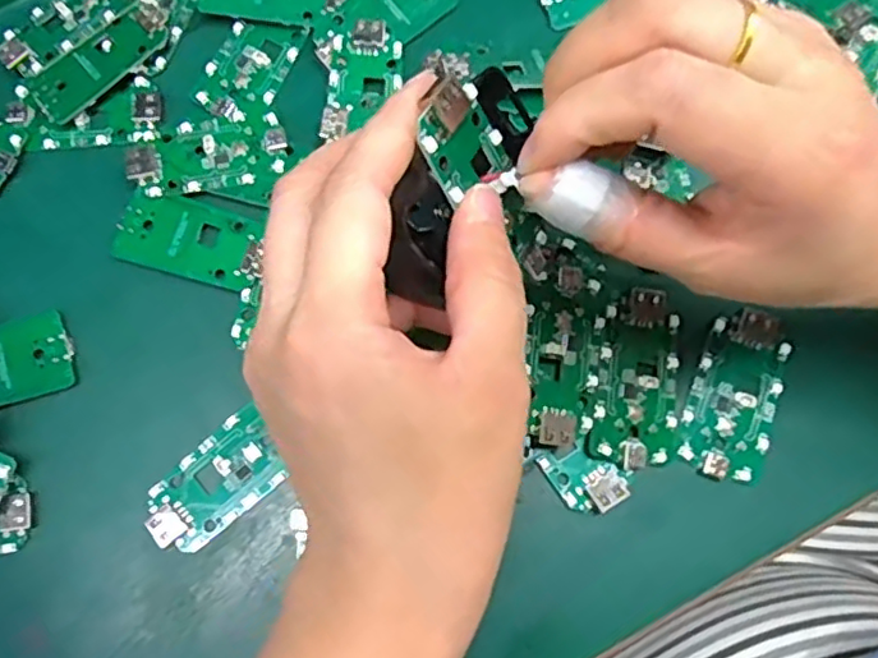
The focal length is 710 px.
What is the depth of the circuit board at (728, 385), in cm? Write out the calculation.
Opposite edges: (754, 307), (713, 479)
Physical size ~ 6.6 cm
Size in the image = sqrt((754 - 713)**2 + (479 - 307)**2) = 177 px
Distance = focal length * physical size / size in the image = 710 * 6.6 / 177 = 26.5 cm
